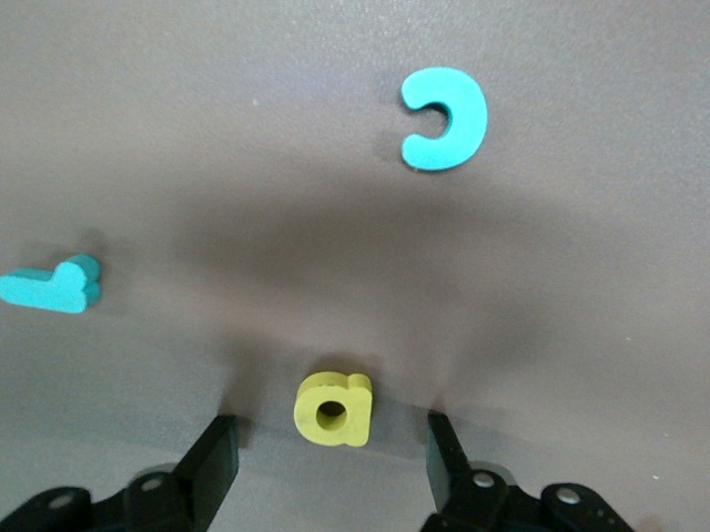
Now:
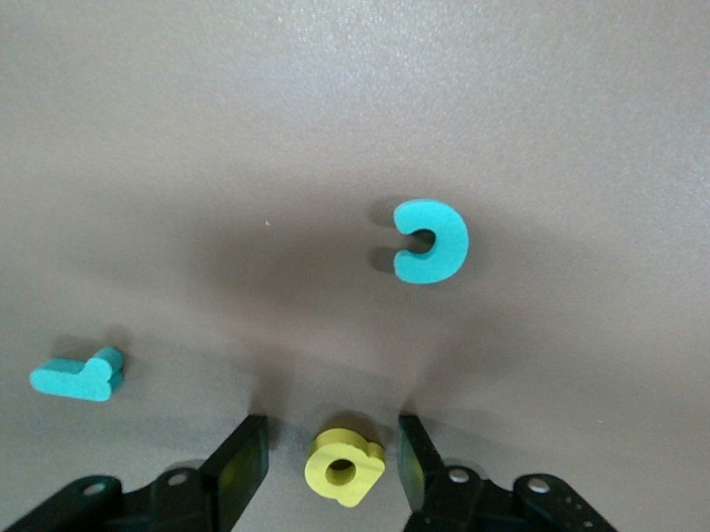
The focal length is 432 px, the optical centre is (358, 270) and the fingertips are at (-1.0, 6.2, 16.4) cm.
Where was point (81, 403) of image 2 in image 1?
[53, 316]
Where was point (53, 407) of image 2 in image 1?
[24, 321]
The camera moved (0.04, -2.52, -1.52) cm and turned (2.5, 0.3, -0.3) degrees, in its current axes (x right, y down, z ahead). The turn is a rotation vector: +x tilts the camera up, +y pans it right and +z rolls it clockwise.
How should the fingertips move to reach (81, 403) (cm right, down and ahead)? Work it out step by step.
Match in image 1: (53, 316)
Lens distortion: small
Without the rotation = (53, 316) rotated by (-2.5, -0.3, 0.3) degrees = (48, 334)
Shift in y = 334 - 403 = -69 px
Pixels from centre = 334 - 270 = 64 px
Depth = (focal length * move down - pixels from centre * move ahead) / shift = (432 * (-2.52) - 64 * (-1.52)) / (-69) = (-1088.64 - (-97.28)) / (-69) = -991.36 / (-69) = 14.4 cm
Right of the camera ≈ -9.4 cm
Down from the camera ≈ 4.5 cm
From the fingertips = (right, down, depth) - fingertips = (-9.4, 4.5, 14.4) - (-1.0, 6.2, 16.4) = (-8.4, -1.7, -2.0) cm
Between the fingers? no
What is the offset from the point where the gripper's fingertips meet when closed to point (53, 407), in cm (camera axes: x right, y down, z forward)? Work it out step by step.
Match in image 1: (24, 321)
Lens distortion: small
Without the rotation = (24, 321) rotated by (-2.5, -0.3, 0.3) degrees = (18, 339)
Shift in y = 339 - 407 = -68 px
Pixels from centre = 339 - 270 = 69 px
Depth = (focal length * move down - pixels from centre * move ahead) / shift = (432 * (-2.52) - 69 * (-1.52)) / (-68) = (-1088.64 - (-104.88)) / (-68) = -983.76 / (-68) = 14.5 cm
Right of the camera ≈ -10.4 cm
Down from the camera ≈ 4.7 cm
From the fingertips = (right, down, depth) - fingertips = (-10.4, 4.7, 14.5) - (-1.0, 6.2, 16.4) = (-9.4, -1.5, -1.9) cm
Between the fingers? no
